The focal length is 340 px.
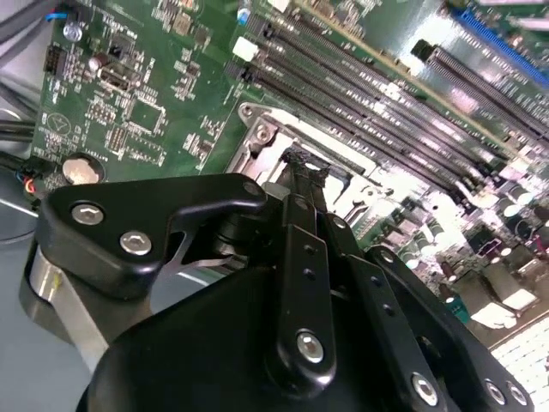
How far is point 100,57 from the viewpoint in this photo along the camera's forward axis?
15.4cm

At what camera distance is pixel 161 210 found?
0.276ft

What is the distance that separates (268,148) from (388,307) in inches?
4.44

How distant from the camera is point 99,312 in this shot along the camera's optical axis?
0.216ft

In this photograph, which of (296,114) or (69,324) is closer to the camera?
(69,324)

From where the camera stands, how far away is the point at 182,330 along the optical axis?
6.2 cm

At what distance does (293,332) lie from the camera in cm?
6.4

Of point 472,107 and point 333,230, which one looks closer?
point 333,230

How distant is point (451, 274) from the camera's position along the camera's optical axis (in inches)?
8.70

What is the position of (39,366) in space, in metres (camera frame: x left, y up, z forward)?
(0.199, -0.138, 0.287)

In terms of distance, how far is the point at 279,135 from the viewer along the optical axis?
0.572 feet

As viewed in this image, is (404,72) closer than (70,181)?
Yes

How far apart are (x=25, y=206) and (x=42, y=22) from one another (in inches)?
4.78

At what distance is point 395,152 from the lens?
0.183 m

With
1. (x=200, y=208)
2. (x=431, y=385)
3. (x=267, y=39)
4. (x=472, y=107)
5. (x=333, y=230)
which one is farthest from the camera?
(x=472, y=107)

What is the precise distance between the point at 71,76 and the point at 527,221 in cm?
27.0

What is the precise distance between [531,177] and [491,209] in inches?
1.06

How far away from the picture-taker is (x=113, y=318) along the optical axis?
2.60 inches

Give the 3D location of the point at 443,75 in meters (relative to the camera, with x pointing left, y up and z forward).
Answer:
(-0.081, 0.061, 0.161)

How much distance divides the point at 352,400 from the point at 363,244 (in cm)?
16.3

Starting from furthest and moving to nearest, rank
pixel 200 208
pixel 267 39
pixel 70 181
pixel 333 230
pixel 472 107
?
pixel 70 181 > pixel 472 107 > pixel 267 39 > pixel 333 230 > pixel 200 208

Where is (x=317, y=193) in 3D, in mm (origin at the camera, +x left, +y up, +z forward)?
(-18, 4, 141)

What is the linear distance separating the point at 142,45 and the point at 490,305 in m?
0.245
